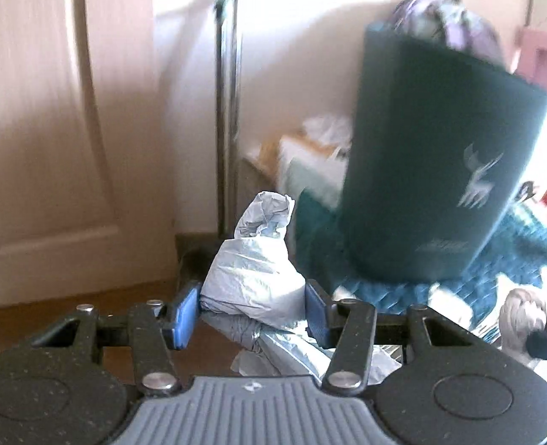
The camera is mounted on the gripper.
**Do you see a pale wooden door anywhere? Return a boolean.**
true

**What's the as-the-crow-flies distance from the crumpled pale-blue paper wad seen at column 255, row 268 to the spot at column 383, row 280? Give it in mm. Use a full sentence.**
The distance of the crumpled pale-blue paper wad seen at column 255, row 268 from the spot at column 383, row 280 is about 313mm.

